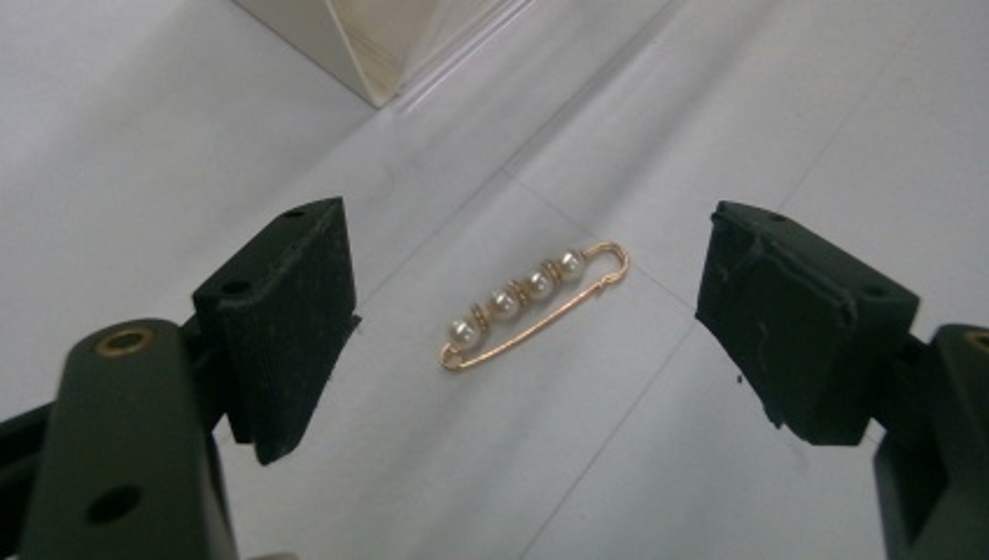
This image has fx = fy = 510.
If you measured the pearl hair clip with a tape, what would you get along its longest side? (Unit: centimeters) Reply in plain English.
The true length of the pearl hair clip, not its pixel size, is 7.7 centimetres.
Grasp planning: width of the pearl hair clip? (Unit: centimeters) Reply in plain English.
A gripper closing on the pearl hair clip needs an opening of about 1.8 centimetres.
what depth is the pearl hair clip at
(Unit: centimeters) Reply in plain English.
The pearl hair clip appears at a camera distance of 17.4 centimetres.
